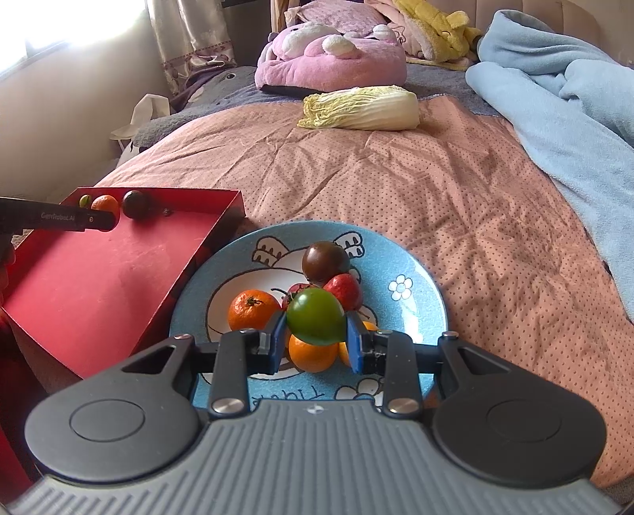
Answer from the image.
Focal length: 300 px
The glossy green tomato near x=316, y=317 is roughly 27 mm across.
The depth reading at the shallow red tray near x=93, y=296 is 250 mm.
